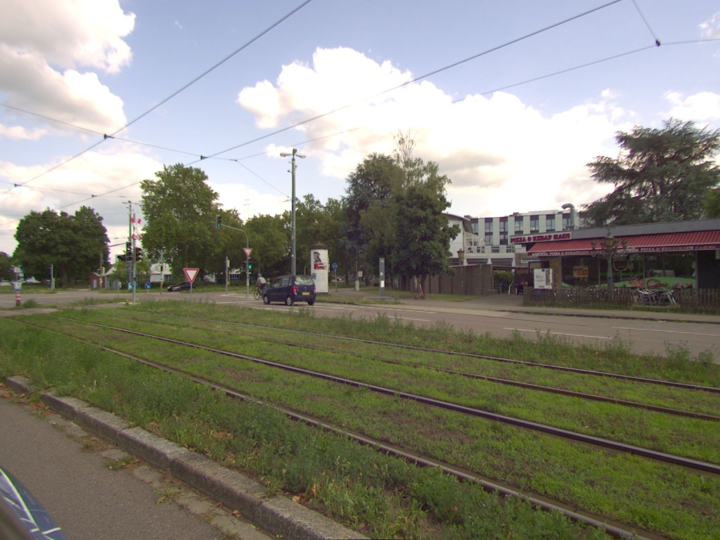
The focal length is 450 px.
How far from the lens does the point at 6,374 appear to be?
6409mm

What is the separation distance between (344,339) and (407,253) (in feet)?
71.3

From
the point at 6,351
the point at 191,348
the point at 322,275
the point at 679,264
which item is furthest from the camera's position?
the point at 322,275

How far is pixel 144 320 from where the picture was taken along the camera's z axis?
1696 cm

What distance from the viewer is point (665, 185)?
45.0 m

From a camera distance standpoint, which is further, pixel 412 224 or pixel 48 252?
pixel 48 252

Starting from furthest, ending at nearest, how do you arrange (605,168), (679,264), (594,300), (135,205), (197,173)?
(197,173) > (135,205) > (605,168) > (679,264) > (594,300)

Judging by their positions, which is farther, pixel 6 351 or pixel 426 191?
pixel 426 191

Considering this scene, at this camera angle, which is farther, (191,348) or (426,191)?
(426,191)

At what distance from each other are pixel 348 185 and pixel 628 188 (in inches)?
1373

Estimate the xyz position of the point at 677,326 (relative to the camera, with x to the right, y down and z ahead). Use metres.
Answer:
(10.49, 1.82, 14.61)

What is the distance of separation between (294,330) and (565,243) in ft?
63.7

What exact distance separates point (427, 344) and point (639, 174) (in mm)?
51082

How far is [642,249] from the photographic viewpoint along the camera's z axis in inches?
877

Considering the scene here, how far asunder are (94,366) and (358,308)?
16887 mm

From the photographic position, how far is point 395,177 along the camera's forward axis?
38299 millimetres

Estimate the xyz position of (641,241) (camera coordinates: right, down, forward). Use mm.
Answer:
(14565, -1433, 22827)

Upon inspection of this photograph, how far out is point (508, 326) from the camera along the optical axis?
545 inches

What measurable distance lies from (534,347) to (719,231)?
18.4 meters

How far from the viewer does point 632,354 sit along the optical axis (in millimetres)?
7684

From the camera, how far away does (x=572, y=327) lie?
13.8 metres

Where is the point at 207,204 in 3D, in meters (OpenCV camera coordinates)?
(-23.95, -9.95, 71.36)

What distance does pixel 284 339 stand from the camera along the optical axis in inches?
427
